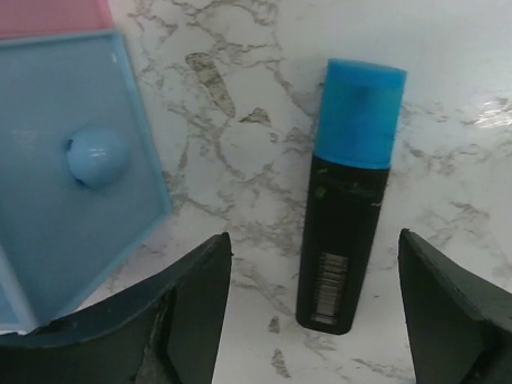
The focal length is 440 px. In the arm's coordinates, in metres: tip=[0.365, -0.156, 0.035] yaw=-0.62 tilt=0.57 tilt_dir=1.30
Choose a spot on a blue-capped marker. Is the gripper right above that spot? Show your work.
Blue-capped marker: at (360, 107)
Going straight down, the gripper lands at: (319, 230)
Error right in the picture ~ 0.014 m
Error up in the picture ~ 0.044 m
Picture right, in the arm's axes = (cos(yaw), sin(yaw)) = (cos(-0.62), sin(-0.62)) = (0.814, -0.581)
Picture up, in the arm's axes = (-sin(yaw), cos(yaw)) = (0.581, 0.814)
Move = error right * picture right + error up * picture up = 0.014 * (0.814, -0.581) + 0.044 * (0.581, 0.814) = (0.037, 0.028) m
Goal = tip + move = (0.365, -0.156) + (0.037, 0.028) = (0.402, -0.128) m
Length of the move = sqrt(0.037**2 + 0.028**2) = 0.046 m
Lined up (within 0.02 m)? 0.046 >= 0.02, so no
